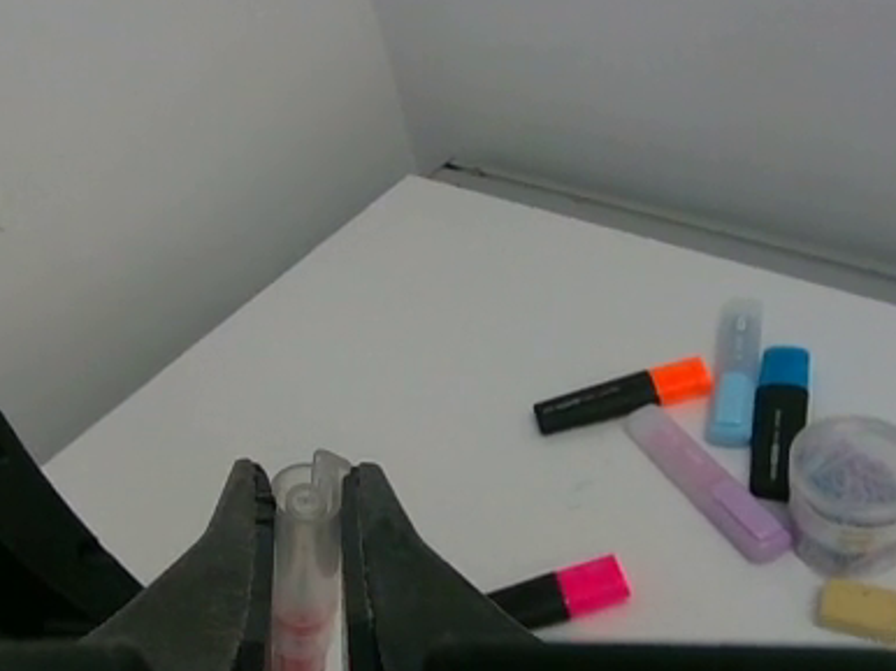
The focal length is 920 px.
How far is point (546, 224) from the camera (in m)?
0.73
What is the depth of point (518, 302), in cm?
66.9
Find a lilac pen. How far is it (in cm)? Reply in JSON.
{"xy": [678, 456], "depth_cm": 51.0}
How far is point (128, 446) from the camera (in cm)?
68.3
